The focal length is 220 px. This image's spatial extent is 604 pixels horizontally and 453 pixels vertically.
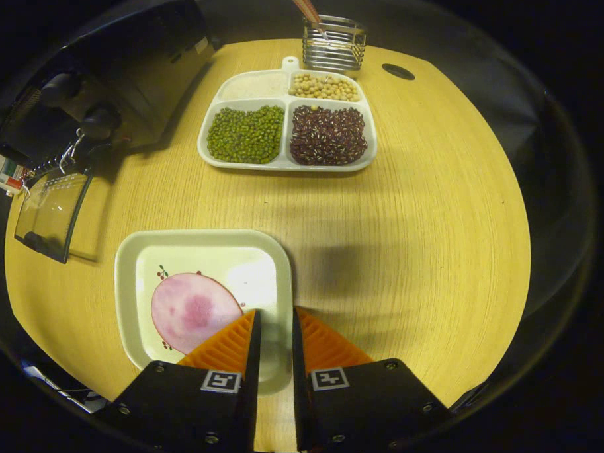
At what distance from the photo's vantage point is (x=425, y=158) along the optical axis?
0.18 metres

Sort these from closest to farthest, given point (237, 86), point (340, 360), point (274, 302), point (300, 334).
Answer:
point (340, 360) → point (300, 334) → point (274, 302) → point (237, 86)

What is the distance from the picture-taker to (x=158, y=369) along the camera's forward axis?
0.05 metres

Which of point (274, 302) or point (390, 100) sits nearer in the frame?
point (274, 302)

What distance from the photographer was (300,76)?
0.592ft

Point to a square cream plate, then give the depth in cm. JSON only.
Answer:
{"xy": [203, 256], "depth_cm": 14.9}

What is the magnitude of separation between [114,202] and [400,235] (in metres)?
0.28

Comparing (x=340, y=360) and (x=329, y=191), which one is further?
(x=329, y=191)

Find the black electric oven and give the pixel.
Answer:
(131,64)

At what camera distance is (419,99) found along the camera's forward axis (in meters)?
0.20

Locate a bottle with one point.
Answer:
[2, 172]

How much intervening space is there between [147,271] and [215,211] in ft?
0.29

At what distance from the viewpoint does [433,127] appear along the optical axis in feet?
0.62

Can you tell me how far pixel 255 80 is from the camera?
179 millimetres

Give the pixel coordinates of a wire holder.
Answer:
(333, 41)

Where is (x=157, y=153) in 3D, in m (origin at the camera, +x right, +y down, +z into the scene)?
(-0.151, -0.092, 0.176)

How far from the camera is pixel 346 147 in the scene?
158 millimetres

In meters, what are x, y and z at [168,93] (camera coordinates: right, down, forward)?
(-0.130, -0.158, 0.143)

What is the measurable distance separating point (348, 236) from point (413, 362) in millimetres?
145

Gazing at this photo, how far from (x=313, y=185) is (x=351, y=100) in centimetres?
11.1

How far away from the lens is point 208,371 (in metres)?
0.06
